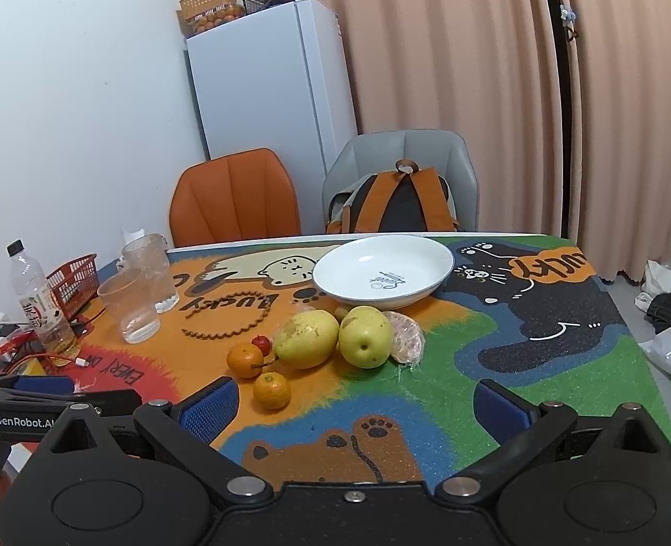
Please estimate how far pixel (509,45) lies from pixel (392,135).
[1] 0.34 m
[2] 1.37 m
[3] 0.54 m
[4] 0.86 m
[4] 0.86 m
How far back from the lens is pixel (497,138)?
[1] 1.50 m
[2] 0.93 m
[1] 1.50 m
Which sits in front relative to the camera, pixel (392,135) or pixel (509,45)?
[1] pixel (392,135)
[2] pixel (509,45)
[1] pixel (392,135)
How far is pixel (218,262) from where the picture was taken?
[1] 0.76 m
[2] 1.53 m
[1] 0.76 m
